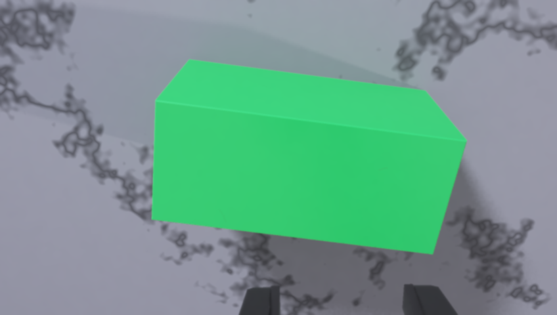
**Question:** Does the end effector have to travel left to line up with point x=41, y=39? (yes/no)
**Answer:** yes

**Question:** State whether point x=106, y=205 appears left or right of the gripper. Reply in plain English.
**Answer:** To grasp point x=106, y=205, the jaws have to slide left.

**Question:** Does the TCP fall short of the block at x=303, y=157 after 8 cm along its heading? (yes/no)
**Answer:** no

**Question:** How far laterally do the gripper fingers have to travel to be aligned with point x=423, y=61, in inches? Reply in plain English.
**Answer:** The left-right offset of point x=423, y=61 with respect to the end effector is 1.7 in to the right.

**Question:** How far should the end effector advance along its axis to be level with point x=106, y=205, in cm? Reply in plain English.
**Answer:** Only counting the approach direction, point x=106, y=205 is forward of the fingertip plane by 11.3 cm.

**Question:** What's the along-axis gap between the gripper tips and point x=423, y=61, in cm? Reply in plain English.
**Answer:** For the fingertips to be even with point x=423, y=61, the arm must advance 11.0 cm.

